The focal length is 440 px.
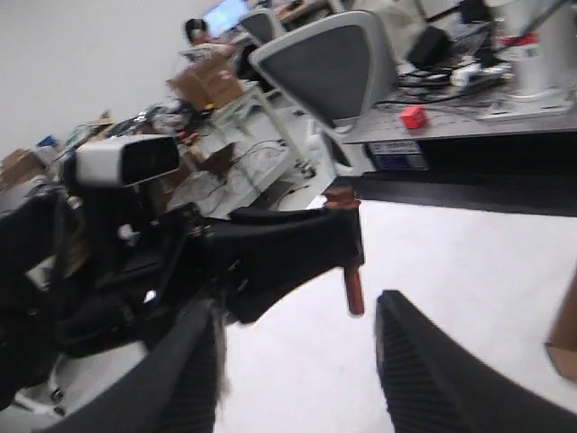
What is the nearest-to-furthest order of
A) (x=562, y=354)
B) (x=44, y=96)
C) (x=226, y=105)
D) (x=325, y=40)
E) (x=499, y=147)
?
(x=562, y=354)
(x=499, y=147)
(x=325, y=40)
(x=226, y=105)
(x=44, y=96)

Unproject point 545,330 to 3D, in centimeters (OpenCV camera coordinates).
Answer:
(25.4, 13.3, 44.5)

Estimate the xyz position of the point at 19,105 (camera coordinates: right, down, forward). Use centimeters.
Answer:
(-195.8, -66.3, 319.7)

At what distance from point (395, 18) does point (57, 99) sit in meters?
2.527

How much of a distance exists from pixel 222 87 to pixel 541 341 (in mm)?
2210

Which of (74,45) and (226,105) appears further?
(74,45)

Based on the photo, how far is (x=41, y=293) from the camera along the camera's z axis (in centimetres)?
26.0

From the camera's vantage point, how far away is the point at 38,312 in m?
0.258

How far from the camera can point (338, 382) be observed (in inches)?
21.02

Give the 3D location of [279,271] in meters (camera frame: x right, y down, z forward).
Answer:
(-0.007, 0.041, 0.244)

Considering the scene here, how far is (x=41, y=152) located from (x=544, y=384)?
3439 millimetres

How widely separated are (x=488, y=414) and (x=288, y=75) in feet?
4.592

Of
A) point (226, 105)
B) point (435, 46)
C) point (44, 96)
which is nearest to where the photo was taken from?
point (435, 46)

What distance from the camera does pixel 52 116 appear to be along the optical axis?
10.887 ft

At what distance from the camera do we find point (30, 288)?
258mm

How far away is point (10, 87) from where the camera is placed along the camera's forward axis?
10.365 feet

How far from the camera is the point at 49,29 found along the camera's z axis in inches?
128.98

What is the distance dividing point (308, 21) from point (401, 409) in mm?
3395

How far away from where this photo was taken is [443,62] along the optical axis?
2.984ft

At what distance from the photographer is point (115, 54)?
3549mm

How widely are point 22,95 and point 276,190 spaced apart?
6.585ft

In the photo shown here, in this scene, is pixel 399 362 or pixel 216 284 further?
pixel 216 284

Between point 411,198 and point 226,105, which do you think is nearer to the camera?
point 411,198
